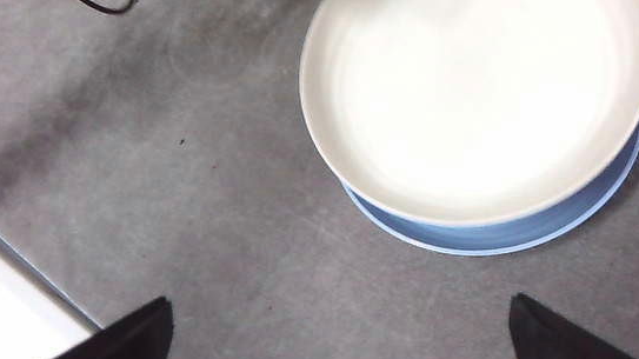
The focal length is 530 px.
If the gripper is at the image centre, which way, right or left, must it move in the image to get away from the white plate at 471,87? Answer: Left.
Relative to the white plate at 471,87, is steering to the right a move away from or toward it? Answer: Toward.
